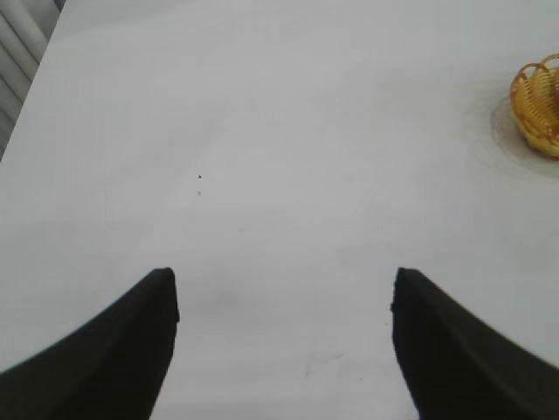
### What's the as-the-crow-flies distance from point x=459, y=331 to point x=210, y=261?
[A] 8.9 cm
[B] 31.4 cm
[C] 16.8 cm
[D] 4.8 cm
B

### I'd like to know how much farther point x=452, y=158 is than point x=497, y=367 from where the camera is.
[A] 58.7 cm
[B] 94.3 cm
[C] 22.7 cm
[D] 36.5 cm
D

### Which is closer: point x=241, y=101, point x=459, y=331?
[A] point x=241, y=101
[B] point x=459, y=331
B

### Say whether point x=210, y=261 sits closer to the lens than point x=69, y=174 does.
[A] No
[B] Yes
B

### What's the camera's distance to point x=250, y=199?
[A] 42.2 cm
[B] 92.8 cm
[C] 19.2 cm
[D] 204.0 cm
A

